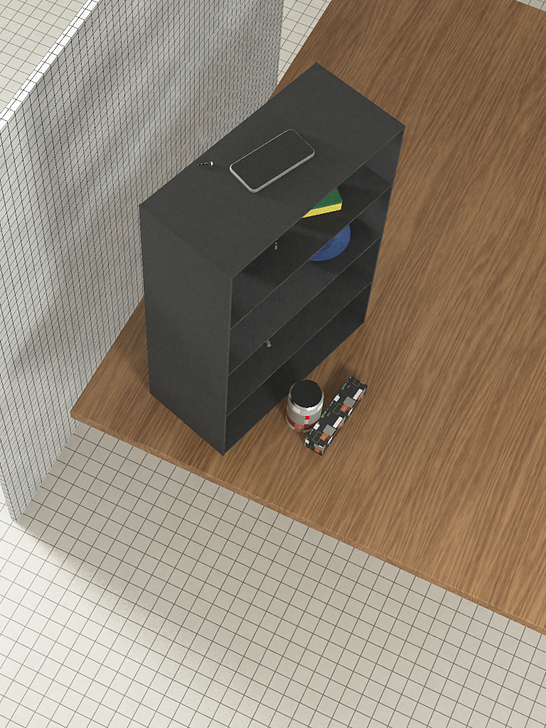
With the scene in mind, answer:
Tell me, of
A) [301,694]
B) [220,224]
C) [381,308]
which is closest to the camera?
[220,224]

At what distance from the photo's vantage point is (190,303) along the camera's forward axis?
2.444 m

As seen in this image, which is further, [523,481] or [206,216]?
[523,481]

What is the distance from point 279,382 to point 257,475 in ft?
0.750

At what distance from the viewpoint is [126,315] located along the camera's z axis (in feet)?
12.438

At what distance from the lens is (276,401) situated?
114.68 inches

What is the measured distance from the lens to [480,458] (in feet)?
9.430

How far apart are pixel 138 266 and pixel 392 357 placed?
0.992m

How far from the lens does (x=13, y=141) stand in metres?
2.625

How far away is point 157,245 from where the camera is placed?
93.62 inches

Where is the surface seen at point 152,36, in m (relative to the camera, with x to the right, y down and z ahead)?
(-0.278, -0.756, 3.090)

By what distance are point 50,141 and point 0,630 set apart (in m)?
1.366

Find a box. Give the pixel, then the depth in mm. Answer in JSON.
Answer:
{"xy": [335, 415], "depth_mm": 2864}

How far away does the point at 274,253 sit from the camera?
2492 millimetres

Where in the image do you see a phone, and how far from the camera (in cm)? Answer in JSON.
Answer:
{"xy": [271, 161], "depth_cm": 237.6}

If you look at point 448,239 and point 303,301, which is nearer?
point 303,301

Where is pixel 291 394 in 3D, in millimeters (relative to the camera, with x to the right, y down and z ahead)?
(38, 63, 2804)

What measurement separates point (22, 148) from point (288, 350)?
678 millimetres

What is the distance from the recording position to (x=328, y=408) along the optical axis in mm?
2872
